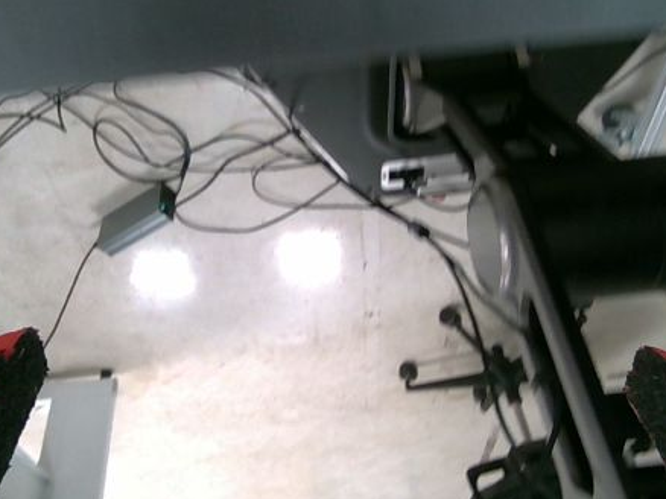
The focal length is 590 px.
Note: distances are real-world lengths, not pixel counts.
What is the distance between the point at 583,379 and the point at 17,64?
1.236ft

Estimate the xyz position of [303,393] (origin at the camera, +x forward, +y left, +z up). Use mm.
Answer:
(2207, 113, -528)

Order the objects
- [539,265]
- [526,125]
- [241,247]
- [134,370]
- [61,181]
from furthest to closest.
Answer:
[134,370]
[241,247]
[61,181]
[526,125]
[539,265]

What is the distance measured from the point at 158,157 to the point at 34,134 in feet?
0.889

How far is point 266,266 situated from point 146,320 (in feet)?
1.443

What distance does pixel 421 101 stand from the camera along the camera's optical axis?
2.694ft

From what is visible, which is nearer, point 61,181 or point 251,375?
point 61,181

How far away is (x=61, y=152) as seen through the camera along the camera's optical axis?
1.272 metres

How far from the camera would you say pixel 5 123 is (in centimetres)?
117.9

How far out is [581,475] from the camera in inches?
16.74

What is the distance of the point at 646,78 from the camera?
1.262 meters

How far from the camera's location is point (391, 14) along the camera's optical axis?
0.178m

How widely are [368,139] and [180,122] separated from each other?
1.670 ft

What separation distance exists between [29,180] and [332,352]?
3.628ft

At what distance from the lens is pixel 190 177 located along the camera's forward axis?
136.8cm

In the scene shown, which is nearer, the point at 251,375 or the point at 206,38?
the point at 206,38

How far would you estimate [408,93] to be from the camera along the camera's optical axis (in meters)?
0.840

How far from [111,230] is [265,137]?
1.478ft

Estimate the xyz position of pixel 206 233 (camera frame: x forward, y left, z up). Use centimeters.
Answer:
(151.1, 32.9, 4.2)

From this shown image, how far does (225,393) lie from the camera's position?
215.5cm

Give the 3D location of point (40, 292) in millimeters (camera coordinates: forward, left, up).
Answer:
(1636, 839, -125)

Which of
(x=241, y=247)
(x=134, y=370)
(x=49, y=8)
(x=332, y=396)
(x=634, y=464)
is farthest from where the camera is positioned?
(x=332, y=396)

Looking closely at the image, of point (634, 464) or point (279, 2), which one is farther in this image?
point (634, 464)
